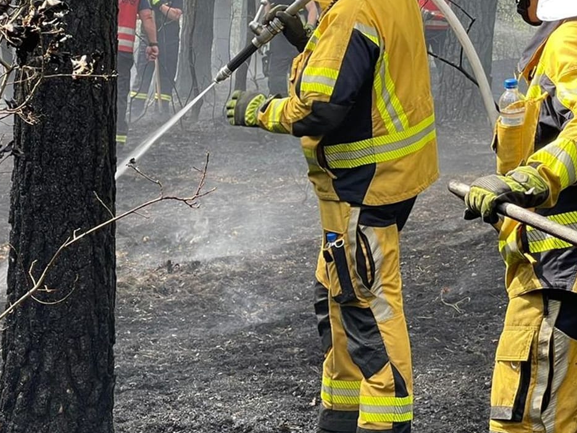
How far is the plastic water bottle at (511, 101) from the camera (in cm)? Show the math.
Endpoints: (512, 76), (511, 126)
True size ≈ 15.2 cm
Size in pixels = √((512 - 511)² + (126 - 76)²) = 50 px
Focal length ≈ 1110 px
Distance = focal length · true size / size in pixels = 1110 · 15.2 / 50 = 337.4 cm
